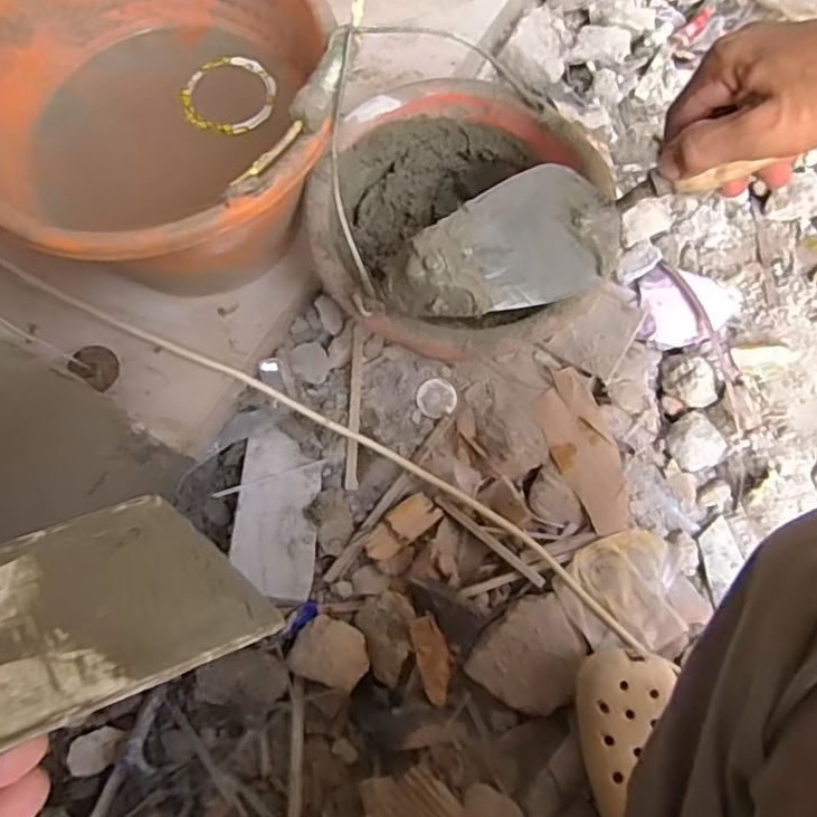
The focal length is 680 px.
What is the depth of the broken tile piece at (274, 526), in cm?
61.0
